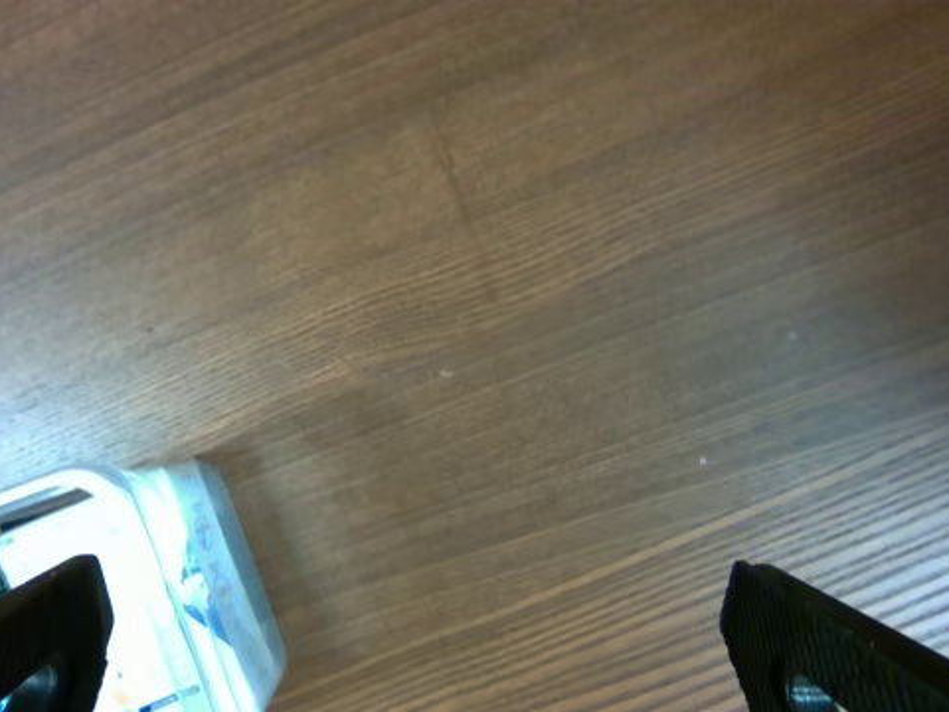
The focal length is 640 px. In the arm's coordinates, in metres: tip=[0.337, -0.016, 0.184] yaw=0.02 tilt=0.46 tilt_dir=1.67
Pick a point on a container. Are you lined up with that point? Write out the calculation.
Container: pixel (194, 653)
Spot straight below the gripper: (452, 445)
Gap right in the picture: about -0.100 m
Gap up in the picture: about -0.078 m
Picture right, in the arm's axes = (cos(yaw), sin(yaw)) = (cos(0.02), sin(0.02)) = (1.000, 0.020)
Picture up, in the arm's axes = (-sin(yaw), cos(yaw)) = (-0.020, 1.000)
Move = gap right * picture right + gap up * picture up = -0.100 * (1.000, 0.020) + (-0.078) * (-0.020, 1.000) = (-0.098, -0.080) m
New position = tip + move = (0.337, -0.016) + (-0.098, -0.080) = (0.239, -0.096) m
Length of the move = sqrt((-0.098)^2 + (-0.080)^2) = 0.127 m
Lined up (within 0.02 m)? 0.127 >= 0.02, so no
